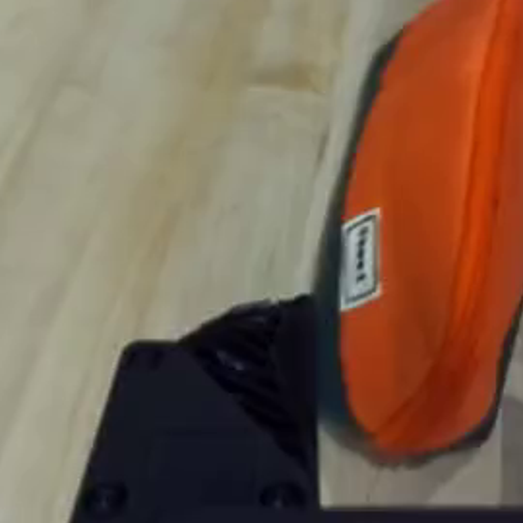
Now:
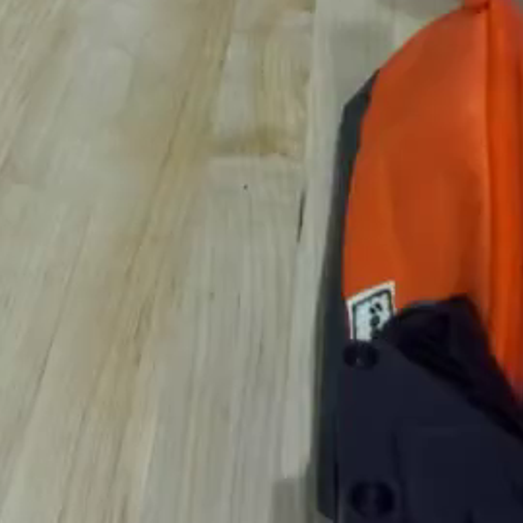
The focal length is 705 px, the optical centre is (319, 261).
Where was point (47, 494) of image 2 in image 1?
[78, 354]
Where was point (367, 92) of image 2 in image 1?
[393, 42]
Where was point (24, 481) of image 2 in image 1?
[59, 340]
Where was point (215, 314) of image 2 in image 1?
[236, 224]
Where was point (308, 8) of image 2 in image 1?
out of view
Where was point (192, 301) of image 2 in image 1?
[217, 210]
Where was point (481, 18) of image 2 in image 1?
out of view
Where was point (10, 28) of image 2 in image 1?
out of view
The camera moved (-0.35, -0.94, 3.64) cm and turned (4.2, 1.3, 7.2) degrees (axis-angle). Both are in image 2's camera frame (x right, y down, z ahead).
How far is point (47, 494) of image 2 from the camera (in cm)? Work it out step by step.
Same point in image 1: (78, 354)
Lens distortion: small
Without the rotation = (78, 354) rotated by (-4.2, -1.3, -7.2) degrees = (74, 439)
Parallax in y = 439 − 494 = -55 px
Pixels from centre = 439 − 261 = 178 px
Depth = (focal length × move down − pixels from centre × move ahead) ÷ parallax = (705 × (-0.94) − 178 × 3.64) ÷ (-55) = (-662.7 − 647.92) ÷ (-55) = -1310.62 ÷ (-55) = 23.8 cm
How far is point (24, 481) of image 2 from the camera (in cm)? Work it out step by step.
Same point in image 1: (59, 340)
Lens distortion: small
Without the rotation = (59, 340) rotated by (-4.2, -1.3, -7.2) degrees = (53, 427)
Parallax in y = 427 − 481 = -54 px
Pixels from centre = 427 − 261 = 166 px
Depth = (focal length × move down − pixels from centre × move ahead) ÷ parallax = (705 × (-0.94) − 166 × 3.64) ÷ (-54) = (-662.7 − 604.24) ÷ (-54) = -1266.94 ÷ (-54) = 23.5 cm
